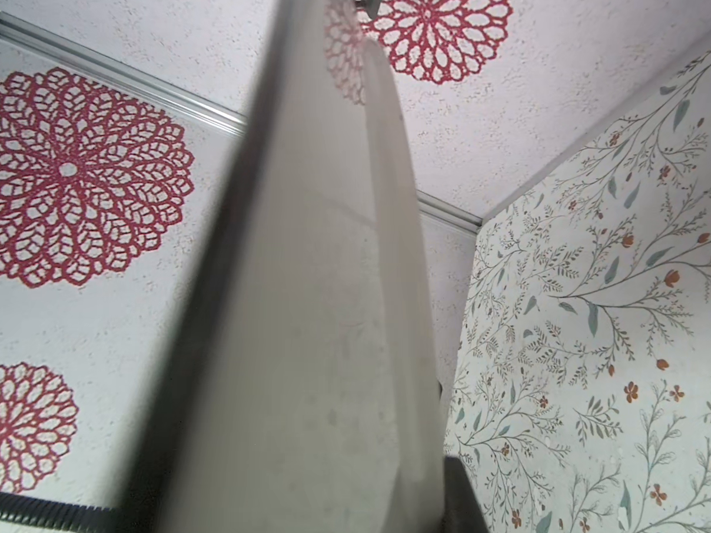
Assess if the spot at pixel (x=15, y=72) is at a larger distance from the camera than the spot at pixel (x=629, y=30). Answer: yes
depth from camera for the spot at pixel (x=608, y=498) Answer: 33.1 centimeters
Where along the depth axis is the spot at pixel (x=472, y=202), counting from the camera? Answer: 81.4 centimeters
